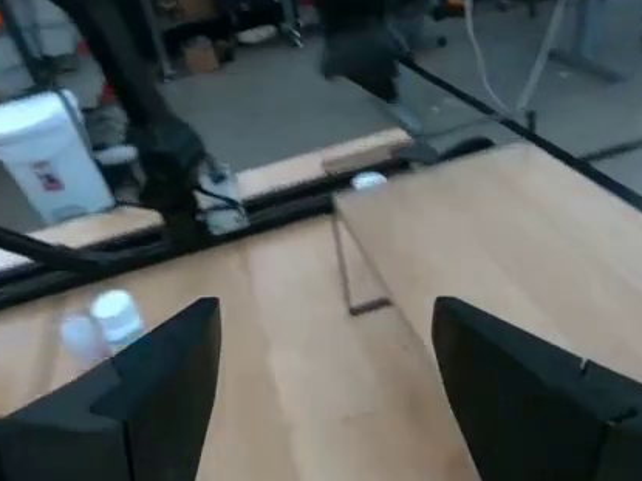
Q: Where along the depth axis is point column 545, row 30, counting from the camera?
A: 11.4ft
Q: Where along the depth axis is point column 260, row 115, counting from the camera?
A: 10.2ft
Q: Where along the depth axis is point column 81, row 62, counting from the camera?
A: 8.2ft
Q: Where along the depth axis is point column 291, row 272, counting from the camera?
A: 2.0ft
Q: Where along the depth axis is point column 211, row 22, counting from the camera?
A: 13.3ft
